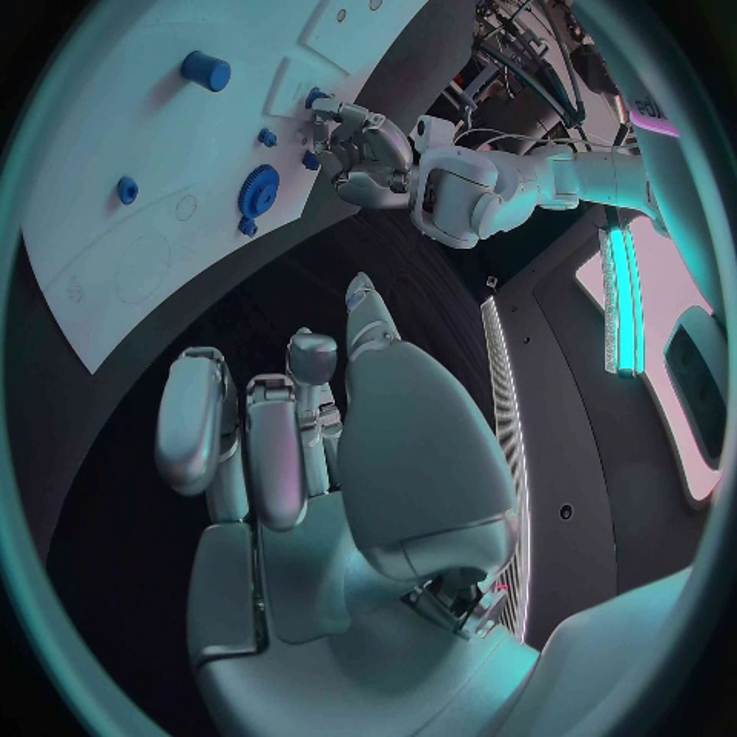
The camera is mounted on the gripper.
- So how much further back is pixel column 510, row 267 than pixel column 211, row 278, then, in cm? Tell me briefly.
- 204.5 cm, approximately.
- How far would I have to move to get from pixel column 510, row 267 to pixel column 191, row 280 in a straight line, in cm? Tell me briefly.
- Close to 323.8 cm.
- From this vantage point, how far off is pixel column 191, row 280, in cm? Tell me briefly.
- Looks like 20.4 cm.
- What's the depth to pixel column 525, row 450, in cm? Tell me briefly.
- 112.0 cm, roughly.
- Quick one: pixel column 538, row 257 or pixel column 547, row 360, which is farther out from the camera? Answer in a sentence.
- Pixel column 538, row 257 is the more distant one.
